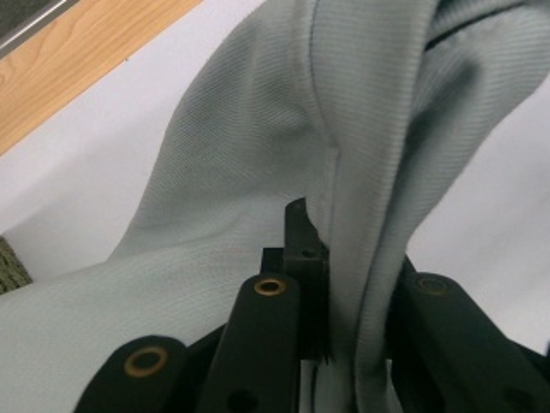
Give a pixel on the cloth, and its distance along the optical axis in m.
x=354, y=155, 0.072 m
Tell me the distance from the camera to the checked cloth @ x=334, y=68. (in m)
I don't see the checked cloth anywhere in the frame.
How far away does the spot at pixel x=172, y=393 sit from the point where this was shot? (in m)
0.055 m
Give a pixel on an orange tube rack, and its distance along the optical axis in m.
I can't see the orange tube rack here.
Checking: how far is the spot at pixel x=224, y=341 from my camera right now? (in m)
0.061 m
